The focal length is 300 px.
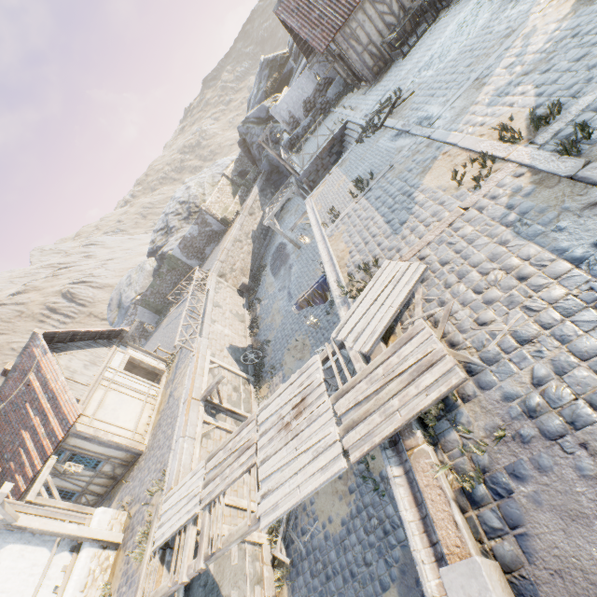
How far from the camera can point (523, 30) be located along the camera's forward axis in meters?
7.32

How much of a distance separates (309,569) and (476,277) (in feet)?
27.5

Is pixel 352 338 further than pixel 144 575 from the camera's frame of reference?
No

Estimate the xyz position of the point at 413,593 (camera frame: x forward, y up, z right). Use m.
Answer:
(5.83, -5.76, 2.25)

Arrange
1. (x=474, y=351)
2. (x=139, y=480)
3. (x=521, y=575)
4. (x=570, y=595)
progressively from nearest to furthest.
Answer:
1. (x=570, y=595)
2. (x=521, y=575)
3. (x=474, y=351)
4. (x=139, y=480)

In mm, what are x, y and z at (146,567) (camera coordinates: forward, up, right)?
(7223, -6512, -3668)

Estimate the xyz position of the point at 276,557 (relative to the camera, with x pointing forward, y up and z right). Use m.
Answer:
(8.72, -7.56, -0.64)

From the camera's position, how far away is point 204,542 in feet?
19.5

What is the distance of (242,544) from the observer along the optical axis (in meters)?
8.62

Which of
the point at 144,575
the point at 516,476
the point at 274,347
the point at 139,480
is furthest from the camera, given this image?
the point at 274,347

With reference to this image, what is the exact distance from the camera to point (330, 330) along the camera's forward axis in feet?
41.8

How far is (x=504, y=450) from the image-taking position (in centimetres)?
319

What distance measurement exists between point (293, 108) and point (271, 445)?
23.4 m

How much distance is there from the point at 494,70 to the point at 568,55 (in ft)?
6.65

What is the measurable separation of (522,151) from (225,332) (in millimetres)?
15449

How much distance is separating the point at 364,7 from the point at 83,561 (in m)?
24.2

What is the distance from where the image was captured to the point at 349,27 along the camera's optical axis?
1457 centimetres

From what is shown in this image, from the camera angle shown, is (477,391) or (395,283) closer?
(477,391)

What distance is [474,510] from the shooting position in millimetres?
3111

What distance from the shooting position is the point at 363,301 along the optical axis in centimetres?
621

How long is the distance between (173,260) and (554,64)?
30.5m

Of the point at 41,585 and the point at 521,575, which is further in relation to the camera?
the point at 41,585

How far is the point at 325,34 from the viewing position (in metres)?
14.8
